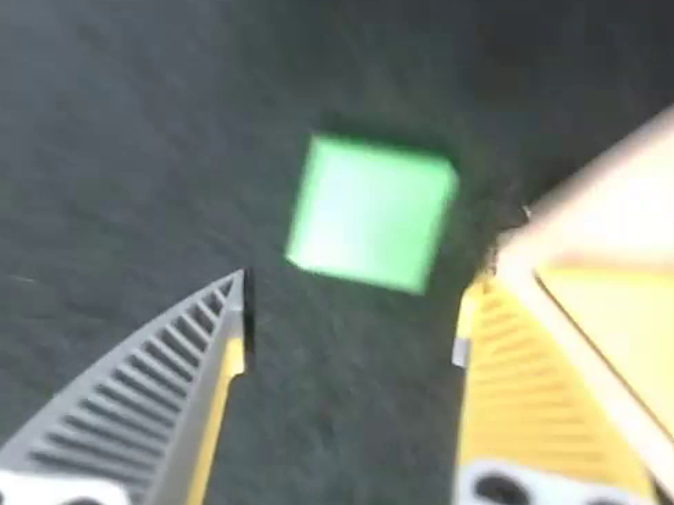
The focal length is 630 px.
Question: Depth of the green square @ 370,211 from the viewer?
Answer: 6.4 inches, roughly.

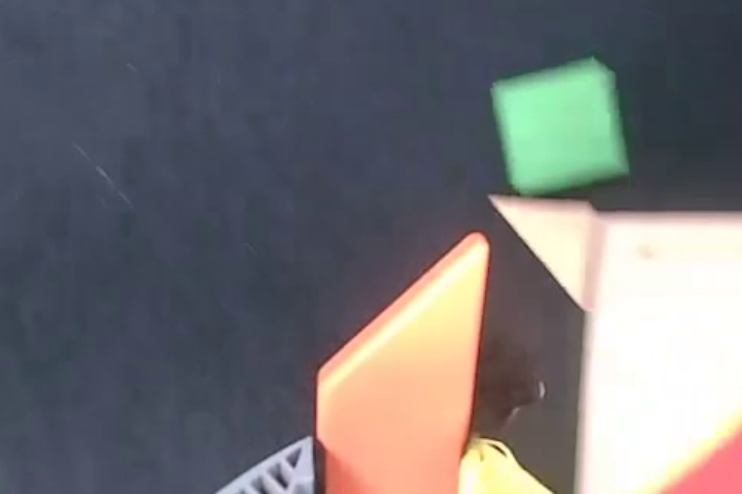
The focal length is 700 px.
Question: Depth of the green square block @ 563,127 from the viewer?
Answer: 9.1 inches, roughly.

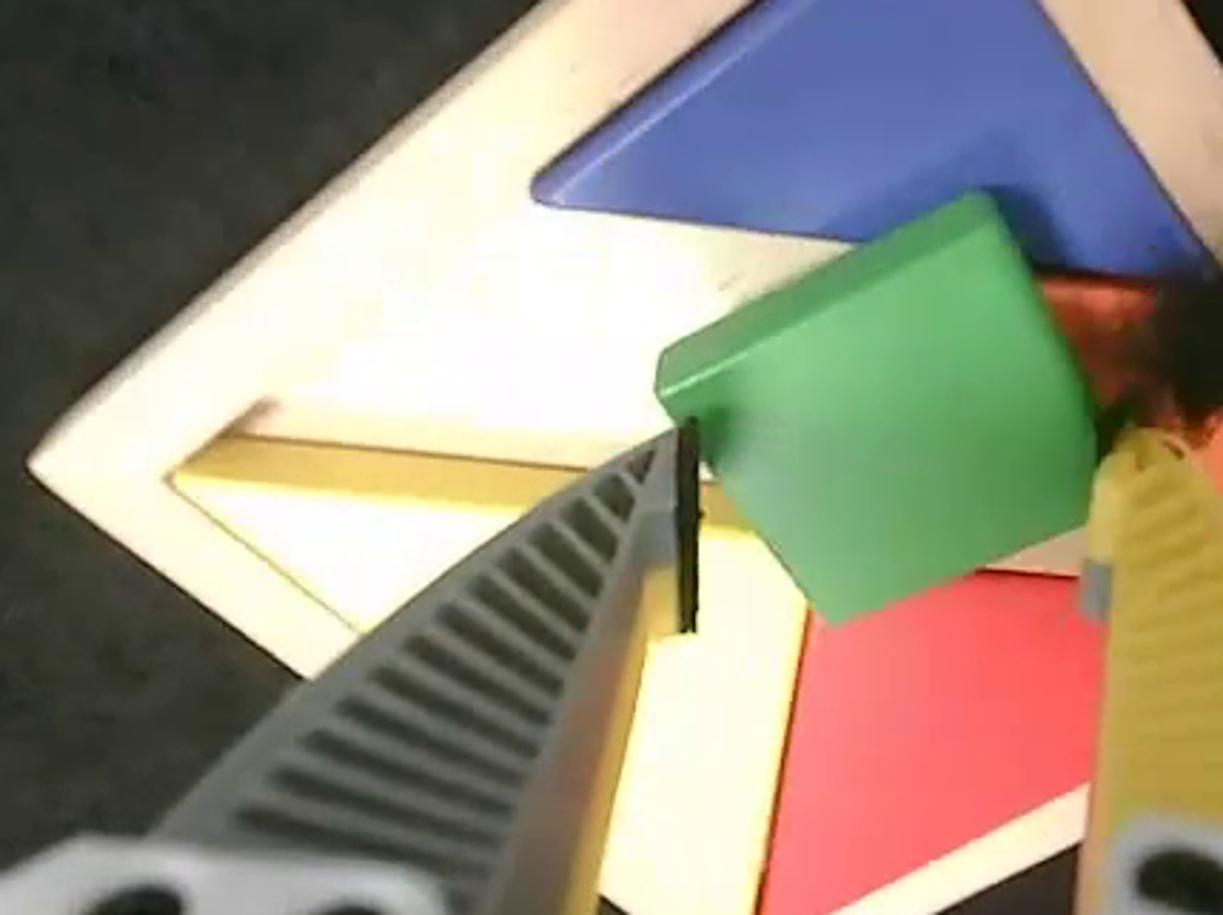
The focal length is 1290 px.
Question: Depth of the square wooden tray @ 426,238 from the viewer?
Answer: 4.8 inches, roughly.

